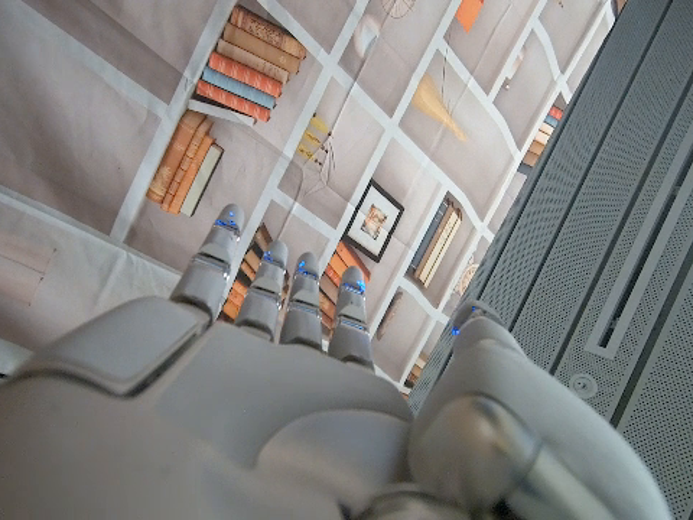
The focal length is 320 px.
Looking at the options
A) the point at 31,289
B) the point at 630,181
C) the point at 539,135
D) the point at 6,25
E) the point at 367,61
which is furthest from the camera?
the point at 630,181

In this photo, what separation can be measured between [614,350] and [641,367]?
0.255ft

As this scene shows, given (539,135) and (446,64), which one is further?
(539,135)

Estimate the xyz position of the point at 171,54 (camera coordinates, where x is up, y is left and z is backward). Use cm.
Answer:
(24.5, 22.8, -40.5)

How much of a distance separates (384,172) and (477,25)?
0.983ft

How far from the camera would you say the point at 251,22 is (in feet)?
1.45

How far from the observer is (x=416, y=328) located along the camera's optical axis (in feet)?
2.34

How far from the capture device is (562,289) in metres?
1.31

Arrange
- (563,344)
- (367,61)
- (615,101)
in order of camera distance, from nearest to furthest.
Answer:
(367,61) < (563,344) < (615,101)

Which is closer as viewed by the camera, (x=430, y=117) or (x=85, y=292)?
(x=85, y=292)

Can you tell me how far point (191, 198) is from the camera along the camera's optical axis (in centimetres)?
44.8

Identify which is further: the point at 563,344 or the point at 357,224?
the point at 563,344

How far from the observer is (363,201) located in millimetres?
584

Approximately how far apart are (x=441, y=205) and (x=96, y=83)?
58.4 centimetres

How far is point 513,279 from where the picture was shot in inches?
57.99

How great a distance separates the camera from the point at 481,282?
62.14 inches

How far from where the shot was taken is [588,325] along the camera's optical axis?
46.69 inches

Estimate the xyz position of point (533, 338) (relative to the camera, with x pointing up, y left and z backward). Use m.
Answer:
(-0.283, -0.716, -1.293)

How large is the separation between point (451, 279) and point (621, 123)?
130.5cm

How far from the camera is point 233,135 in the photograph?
0.46 m

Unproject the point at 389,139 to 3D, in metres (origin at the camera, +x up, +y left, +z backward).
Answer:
(0.196, -0.072, -0.582)

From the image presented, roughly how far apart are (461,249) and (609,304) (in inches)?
31.91

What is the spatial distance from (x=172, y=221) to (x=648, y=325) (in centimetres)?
136.8
